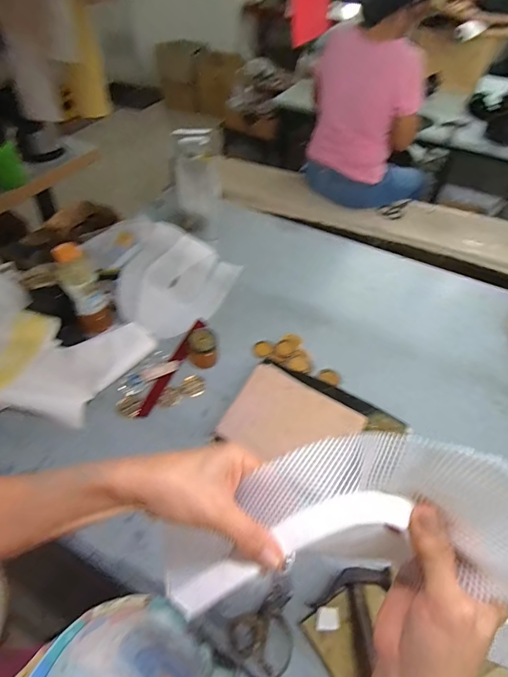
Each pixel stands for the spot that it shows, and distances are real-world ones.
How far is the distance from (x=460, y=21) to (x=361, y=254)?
1.373 meters

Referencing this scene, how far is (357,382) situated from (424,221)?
100.1 centimetres

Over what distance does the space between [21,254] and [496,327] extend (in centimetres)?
133.3

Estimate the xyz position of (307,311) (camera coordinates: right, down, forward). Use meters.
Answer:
(0.129, -0.065, 0.894)

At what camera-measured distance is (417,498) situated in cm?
25.8

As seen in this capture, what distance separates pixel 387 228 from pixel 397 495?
140.1cm

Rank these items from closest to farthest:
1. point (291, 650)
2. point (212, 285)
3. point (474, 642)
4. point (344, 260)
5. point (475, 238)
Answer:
1. point (474, 642)
2. point (291, 650)
3. point (212, 285)
4. point (344, 260)
5. point (475, 238)

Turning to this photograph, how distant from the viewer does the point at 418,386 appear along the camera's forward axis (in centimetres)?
74.5

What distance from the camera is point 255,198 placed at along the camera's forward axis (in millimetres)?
1655

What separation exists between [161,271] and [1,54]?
1.487ft

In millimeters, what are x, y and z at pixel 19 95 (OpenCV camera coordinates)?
(-307, -317, 485)

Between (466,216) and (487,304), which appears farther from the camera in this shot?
(466,216)

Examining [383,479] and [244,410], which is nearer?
[383,479]

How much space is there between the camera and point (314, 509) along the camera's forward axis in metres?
0.283

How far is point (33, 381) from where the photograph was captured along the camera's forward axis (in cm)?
71.1

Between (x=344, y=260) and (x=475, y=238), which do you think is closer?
(x=344, y=260)

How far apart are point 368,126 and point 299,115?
2.137ft

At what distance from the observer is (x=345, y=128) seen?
135.2 centimetres

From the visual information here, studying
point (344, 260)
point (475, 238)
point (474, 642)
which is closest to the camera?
point (474, 642)

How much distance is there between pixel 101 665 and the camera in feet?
0.873

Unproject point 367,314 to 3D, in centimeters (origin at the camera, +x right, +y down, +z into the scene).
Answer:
(27.7, -5.8, 90.4)

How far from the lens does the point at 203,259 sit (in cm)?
91.0

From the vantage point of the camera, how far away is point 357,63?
124.2 cm
